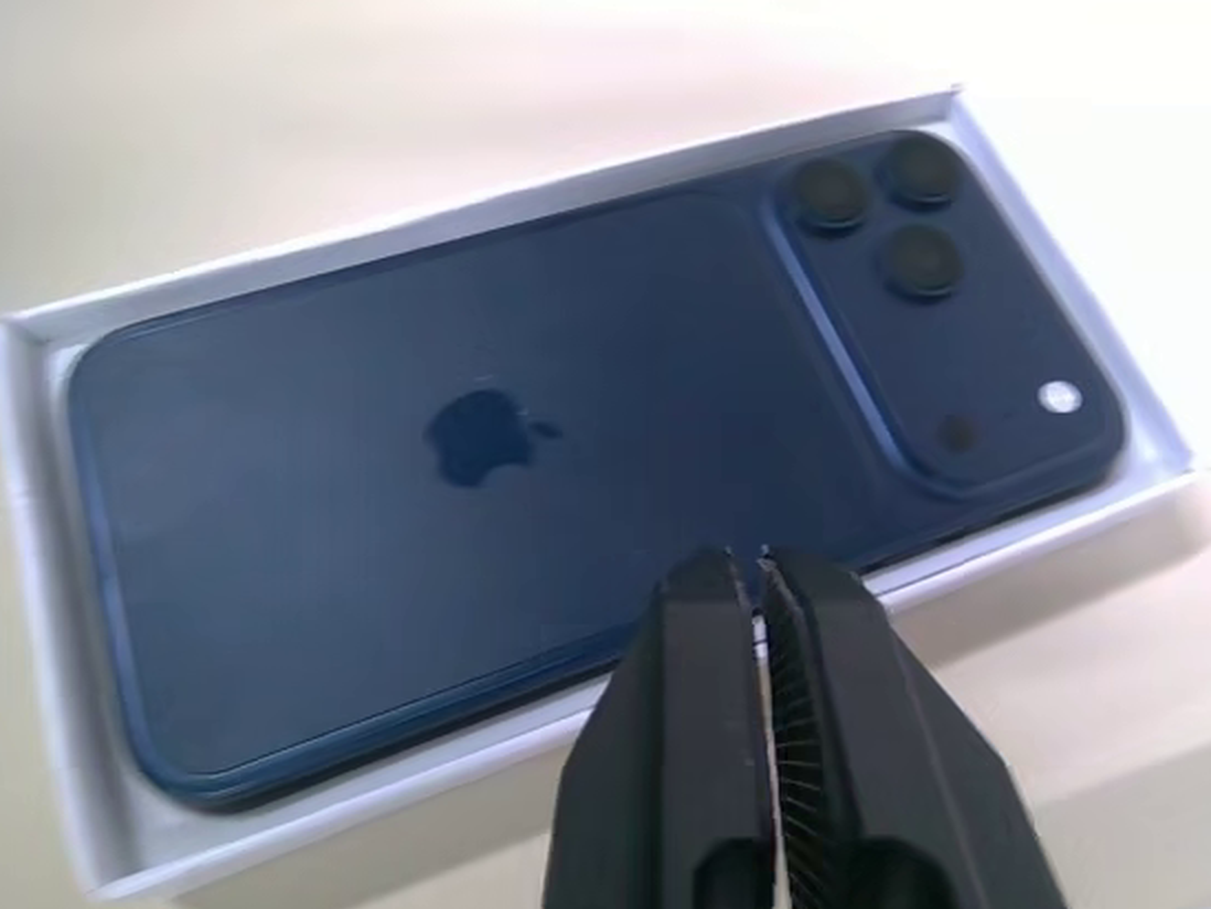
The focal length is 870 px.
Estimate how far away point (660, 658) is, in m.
0.072
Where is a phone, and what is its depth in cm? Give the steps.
Pixel: (395, 490)
Edge pixels: (102, 597), (1025, 255)
Size in the image = √((1025 − 102)² + (597 − 255)²) = 984 px
True size ≈ 16.1 cm
Depth = focal length × true size ÷ size in the image = 870 × 16.1 ÷ 984 = 14.2 cm
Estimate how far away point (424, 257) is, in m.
0.148
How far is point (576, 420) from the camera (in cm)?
13.6
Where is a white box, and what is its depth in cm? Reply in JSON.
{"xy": [135, 843], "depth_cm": 11.9}
